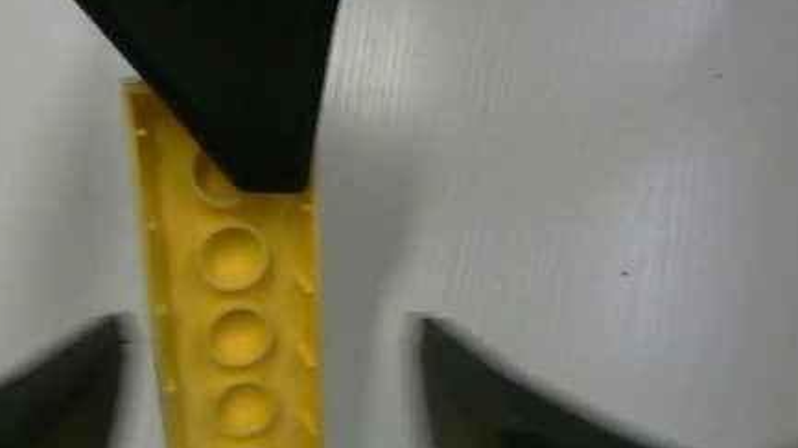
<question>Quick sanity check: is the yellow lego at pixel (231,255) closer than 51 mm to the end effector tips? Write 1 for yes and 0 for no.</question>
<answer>1</answer>
